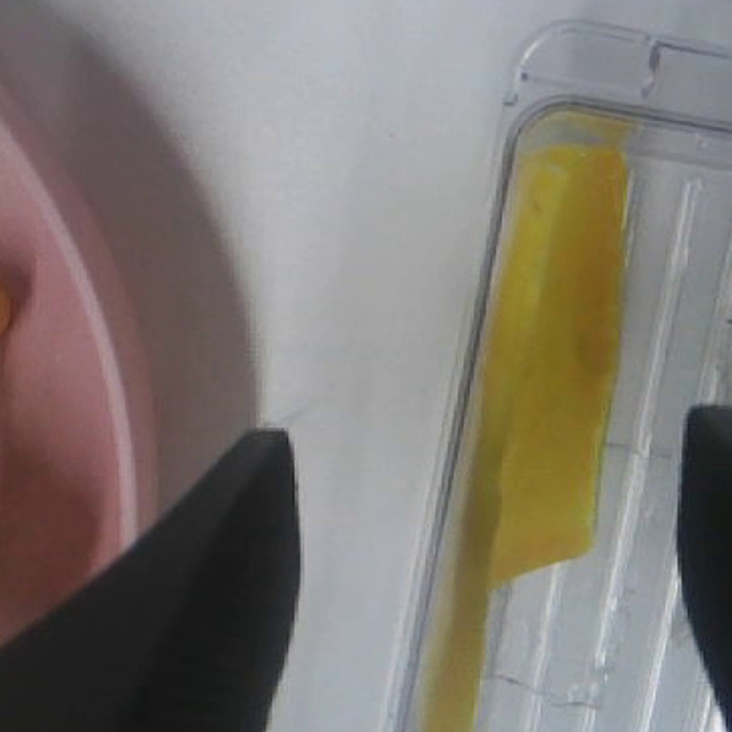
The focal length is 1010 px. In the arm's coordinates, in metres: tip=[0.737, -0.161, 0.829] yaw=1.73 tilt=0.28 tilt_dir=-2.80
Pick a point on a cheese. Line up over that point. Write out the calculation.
Cheese: at (549, 368)
Where the gripper would land: (476, 441)
Offset right in the image ≈ 0.011 m
Offset up in the image ≈ 0.002 m
Image right, in the arm's axes = (cos(yaw), sin(yaw)) = (cos(1.73), sin(1.73)) = (-0.159, 0.987)
Image up, in the arm's axes = (-sin(yaw), cos(yaw)) = (-0.987, -0.159)
Move = offset right * image right + offset up * image up = 0.011 * (-0.159, 0.987) + 0.002 * (-0.987, -0.159) = (-0.004, 0.011) m
New position = tip + move = (0.737, -0.161) + (-0.004, 0.011) = (0.733, -0.150) m
Length of the move = sqrt((-0.004)^2 + 0.011^2) = 0.012 m
Already lined up (within 0.02 m)? 0.012 < 0.02, so yes
